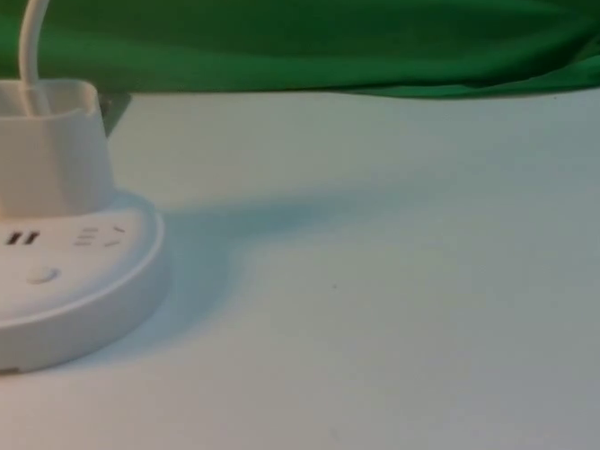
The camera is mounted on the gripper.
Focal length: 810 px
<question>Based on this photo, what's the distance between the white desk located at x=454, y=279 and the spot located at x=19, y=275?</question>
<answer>Roughly 20.8 cm in a straight line.</answer>
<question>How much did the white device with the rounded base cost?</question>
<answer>Can't tell from the photo.</answer>
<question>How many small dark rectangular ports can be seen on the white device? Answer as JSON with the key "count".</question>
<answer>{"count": 2}</answer>
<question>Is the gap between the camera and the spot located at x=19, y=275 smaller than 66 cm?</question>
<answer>Yes.</answer>
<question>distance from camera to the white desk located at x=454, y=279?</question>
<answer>It's about 41.3 cm away.</answer>
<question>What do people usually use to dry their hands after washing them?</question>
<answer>A towel.</answer>
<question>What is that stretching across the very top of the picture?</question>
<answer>It is a piece of green fabric.</answer>
